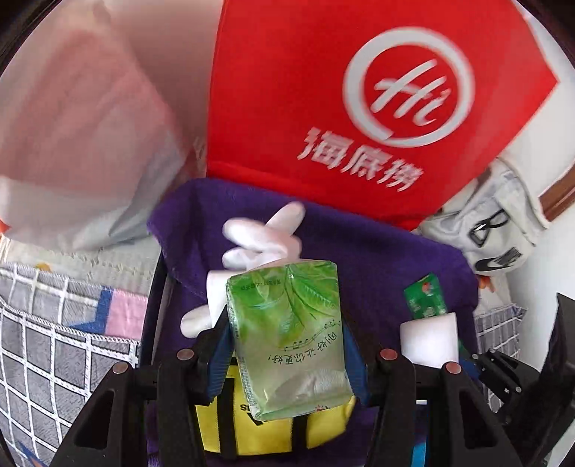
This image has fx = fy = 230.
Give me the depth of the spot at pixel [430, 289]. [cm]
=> The camera is 22.3 cm from the spot at pixel [430, 289].
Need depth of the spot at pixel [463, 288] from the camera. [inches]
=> Looks like 8.5 in.
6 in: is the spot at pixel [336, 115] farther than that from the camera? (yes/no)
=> no
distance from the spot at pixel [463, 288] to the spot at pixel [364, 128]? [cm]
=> About 23.1 cm.
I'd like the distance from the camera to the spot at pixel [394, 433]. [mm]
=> Close to 37 mm.
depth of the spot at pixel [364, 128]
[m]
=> Roughly 0.129 m from the viewpoint.
